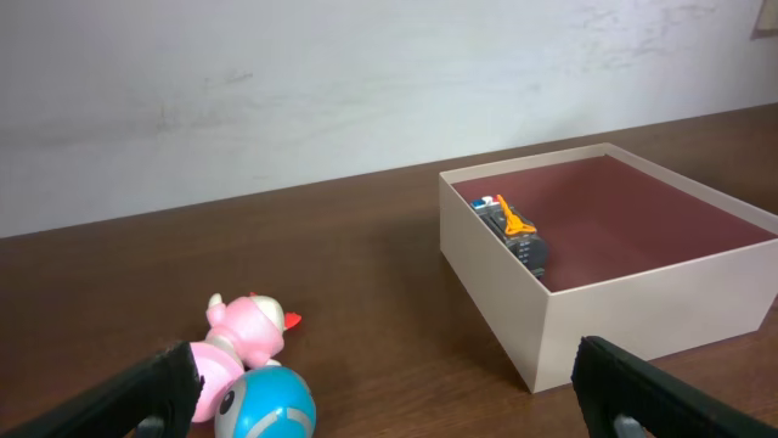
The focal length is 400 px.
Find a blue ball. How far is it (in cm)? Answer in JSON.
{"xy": [265, 408], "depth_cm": 22.0}
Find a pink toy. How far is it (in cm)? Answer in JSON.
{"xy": [249, 323], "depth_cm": 30.4}
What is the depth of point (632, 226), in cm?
38.9
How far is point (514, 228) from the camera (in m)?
0.33
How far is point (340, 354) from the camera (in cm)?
32.2
